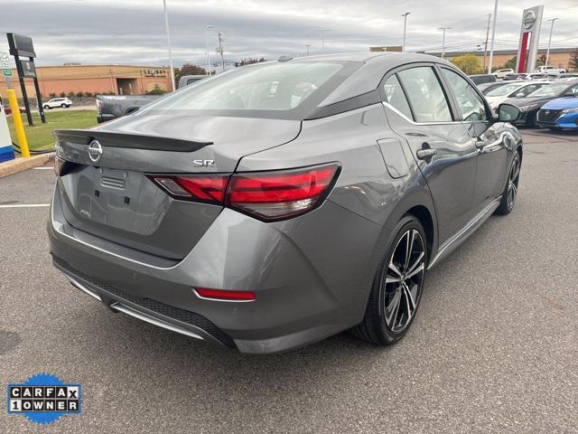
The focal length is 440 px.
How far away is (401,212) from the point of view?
7.58ft

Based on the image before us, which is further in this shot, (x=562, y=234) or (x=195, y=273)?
(x=562, y=234)

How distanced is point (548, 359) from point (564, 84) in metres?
15.0

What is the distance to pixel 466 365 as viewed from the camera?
7.88 feet

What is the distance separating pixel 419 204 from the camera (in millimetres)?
2518

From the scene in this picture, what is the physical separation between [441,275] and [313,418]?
1.94 m

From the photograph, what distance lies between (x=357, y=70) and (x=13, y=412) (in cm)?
254

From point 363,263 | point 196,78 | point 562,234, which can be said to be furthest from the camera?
point 196,78

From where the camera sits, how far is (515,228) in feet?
15.3

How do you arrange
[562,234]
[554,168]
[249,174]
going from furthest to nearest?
[554,168], [562,234], [249,174]

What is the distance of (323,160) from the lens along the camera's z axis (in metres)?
1.90

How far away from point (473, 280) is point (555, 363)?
109 cm

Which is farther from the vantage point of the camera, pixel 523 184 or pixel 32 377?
pixel 523 184

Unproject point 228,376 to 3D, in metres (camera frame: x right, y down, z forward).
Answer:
(-0.33, 0.86, 2.37)

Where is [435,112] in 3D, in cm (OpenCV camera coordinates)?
(102, -72, 305)

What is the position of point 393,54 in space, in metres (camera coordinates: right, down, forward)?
(0.71, -1.11, 3.00)

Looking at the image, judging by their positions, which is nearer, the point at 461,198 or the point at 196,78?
the point at 461,198

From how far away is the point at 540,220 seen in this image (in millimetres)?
4922

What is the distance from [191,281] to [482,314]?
2072 millimetres

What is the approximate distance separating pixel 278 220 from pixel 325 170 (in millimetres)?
313

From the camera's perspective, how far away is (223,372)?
94.6 inches

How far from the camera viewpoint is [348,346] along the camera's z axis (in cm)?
259

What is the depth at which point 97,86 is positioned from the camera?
7606 centimetres
